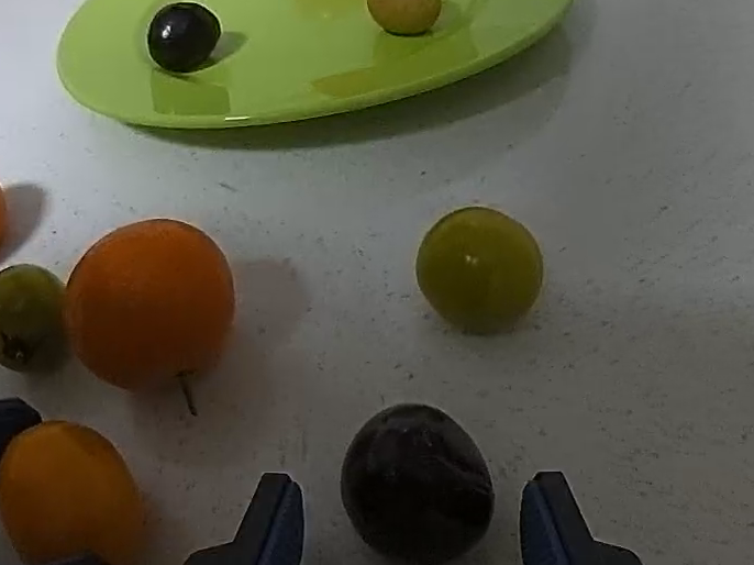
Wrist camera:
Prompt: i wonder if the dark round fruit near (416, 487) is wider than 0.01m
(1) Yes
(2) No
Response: 1

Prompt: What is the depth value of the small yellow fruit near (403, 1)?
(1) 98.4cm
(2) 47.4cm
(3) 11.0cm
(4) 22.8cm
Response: 4

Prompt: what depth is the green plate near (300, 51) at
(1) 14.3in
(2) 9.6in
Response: 2

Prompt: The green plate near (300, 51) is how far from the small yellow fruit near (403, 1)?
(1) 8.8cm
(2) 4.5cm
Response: 2

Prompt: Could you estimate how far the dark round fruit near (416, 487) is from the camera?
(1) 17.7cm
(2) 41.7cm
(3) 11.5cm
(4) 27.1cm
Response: 3

